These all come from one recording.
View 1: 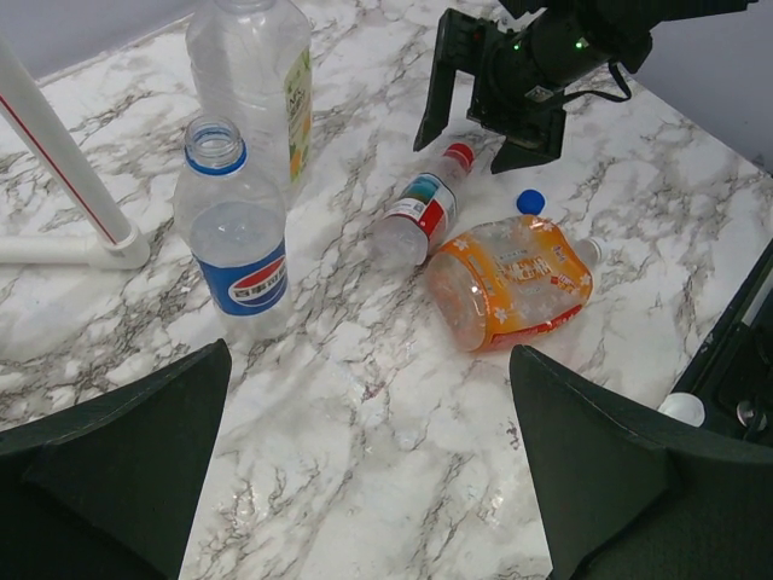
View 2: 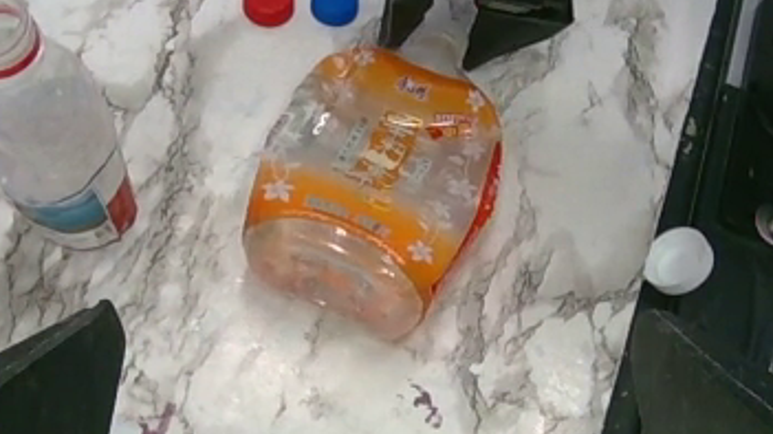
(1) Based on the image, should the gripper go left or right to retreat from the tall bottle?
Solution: right
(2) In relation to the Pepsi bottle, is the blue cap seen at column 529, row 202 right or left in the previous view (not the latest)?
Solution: right
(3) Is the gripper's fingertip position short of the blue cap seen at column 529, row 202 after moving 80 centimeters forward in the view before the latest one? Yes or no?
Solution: no
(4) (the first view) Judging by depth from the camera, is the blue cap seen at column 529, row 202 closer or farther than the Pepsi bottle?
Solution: farther
